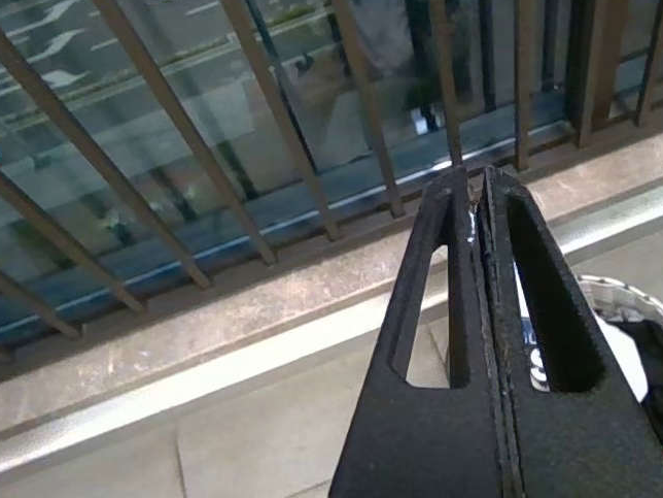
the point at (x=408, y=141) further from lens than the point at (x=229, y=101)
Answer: yes
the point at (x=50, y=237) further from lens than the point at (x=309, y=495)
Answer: no
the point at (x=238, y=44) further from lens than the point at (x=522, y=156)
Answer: no
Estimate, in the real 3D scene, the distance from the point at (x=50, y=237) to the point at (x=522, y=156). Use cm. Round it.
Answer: approx. 79 cm
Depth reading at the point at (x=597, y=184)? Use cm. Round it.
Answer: approx. 123 cm
